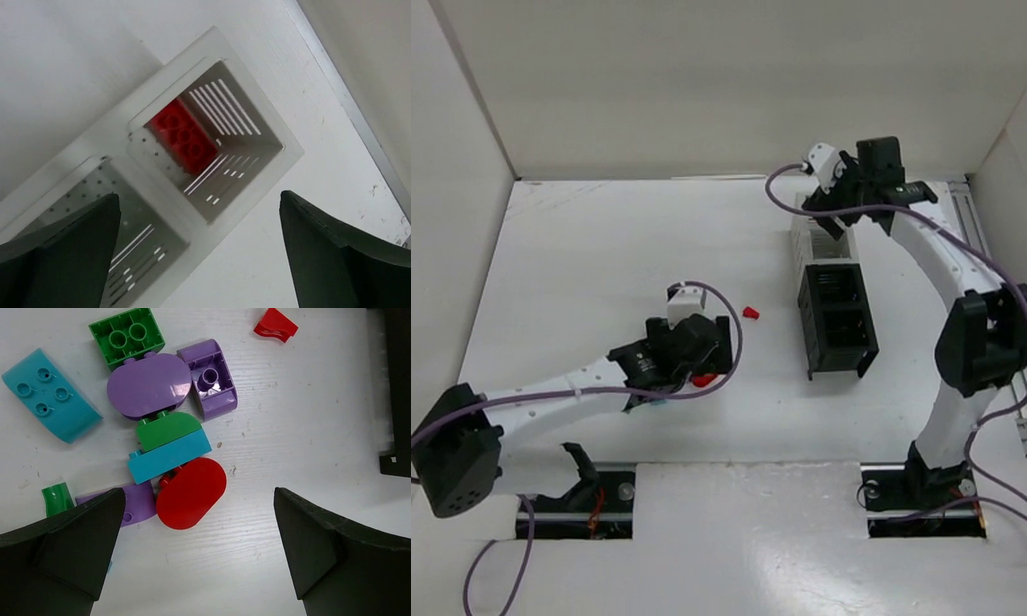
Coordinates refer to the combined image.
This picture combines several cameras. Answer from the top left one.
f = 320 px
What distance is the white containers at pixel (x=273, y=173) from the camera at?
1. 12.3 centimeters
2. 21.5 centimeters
2. 21.5 centimeters
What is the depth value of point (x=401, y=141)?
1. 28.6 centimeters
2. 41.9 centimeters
2. 41.9 centimeters
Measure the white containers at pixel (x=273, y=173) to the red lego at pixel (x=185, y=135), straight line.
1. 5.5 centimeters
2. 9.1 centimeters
2. 9.1 centimeters
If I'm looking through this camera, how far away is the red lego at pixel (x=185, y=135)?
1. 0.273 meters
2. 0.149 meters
1. 0.273 meters
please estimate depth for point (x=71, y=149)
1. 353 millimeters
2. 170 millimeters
2. 170 millimeters
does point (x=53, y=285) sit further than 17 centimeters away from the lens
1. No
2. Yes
1. No
